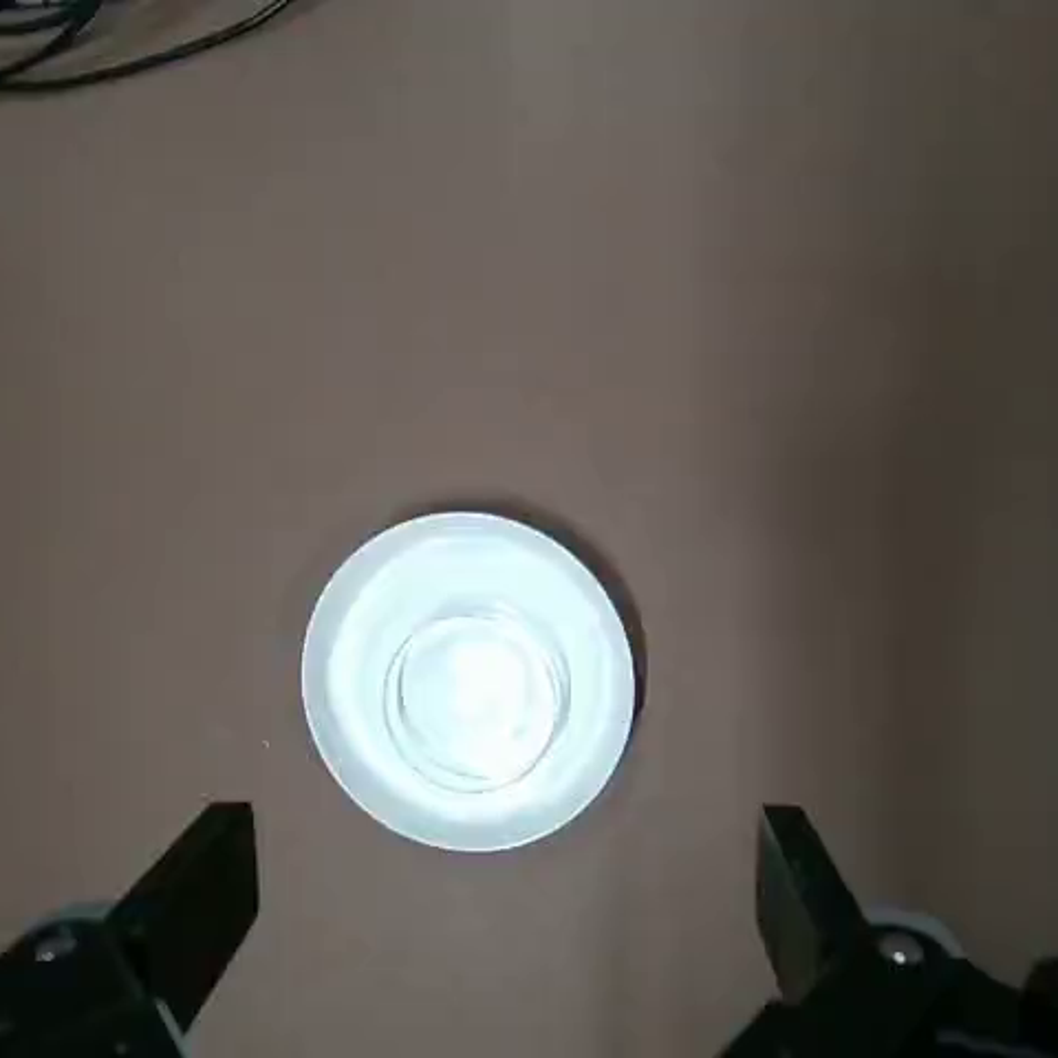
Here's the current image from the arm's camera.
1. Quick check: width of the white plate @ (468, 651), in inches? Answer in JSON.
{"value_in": 7.3}
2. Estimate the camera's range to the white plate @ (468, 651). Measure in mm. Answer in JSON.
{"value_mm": 473}
